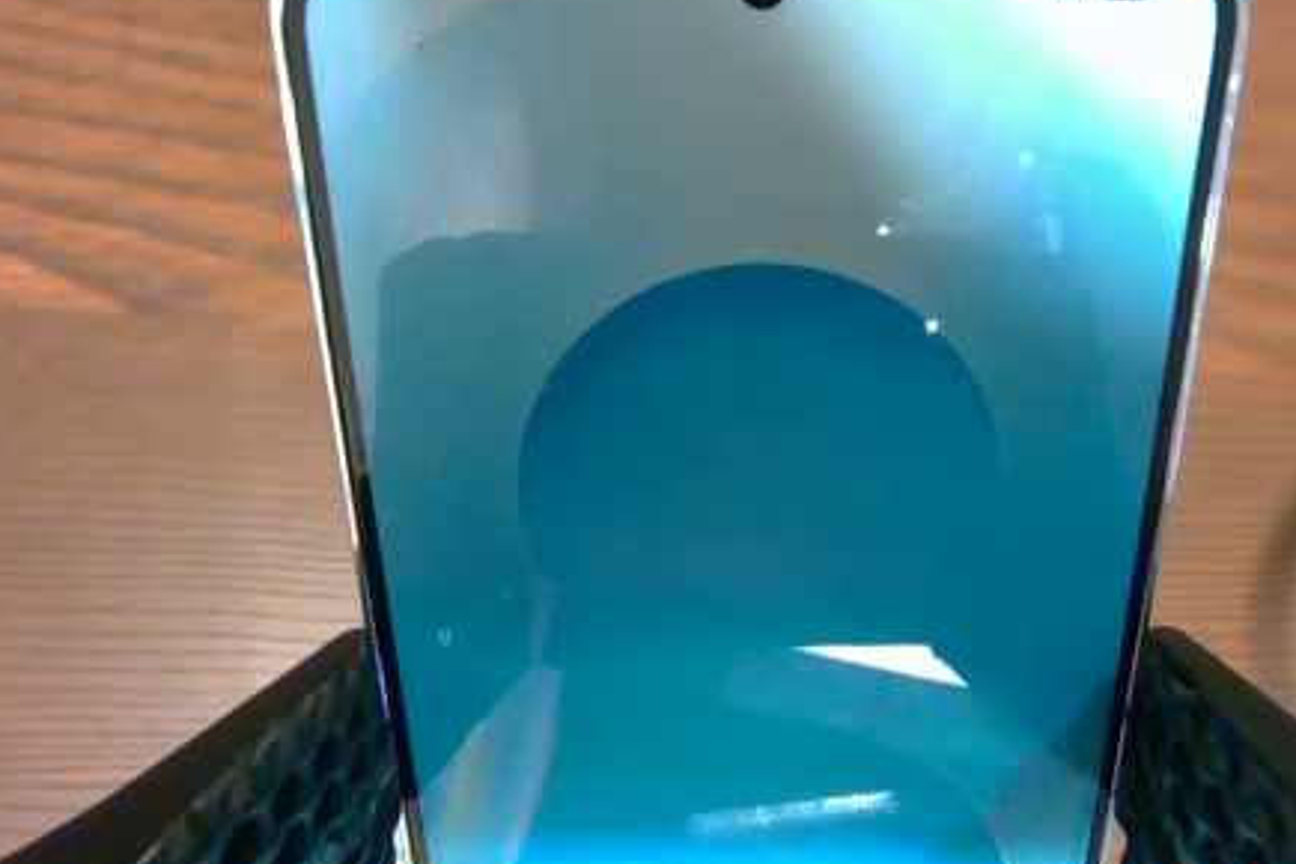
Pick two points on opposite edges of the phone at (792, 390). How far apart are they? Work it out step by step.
Physical span ≈ 7.3 cm
Endpoints: (332, 390), (1187, 390)
Apparent span = 1187 - 332 = 855 px
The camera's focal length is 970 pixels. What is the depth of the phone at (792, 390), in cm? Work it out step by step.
Distance from the camera = focal length × physical span / apparent span = 970 × 7.3 / 855 = 8.3 cm
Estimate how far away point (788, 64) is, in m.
0.07
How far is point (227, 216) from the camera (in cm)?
24.5
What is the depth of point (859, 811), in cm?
9.4
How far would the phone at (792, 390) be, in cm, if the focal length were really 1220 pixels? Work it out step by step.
Distance from the camera = focal length × physical span / apparent span = 1220 × 7.3 / 855 = 10.4 cm
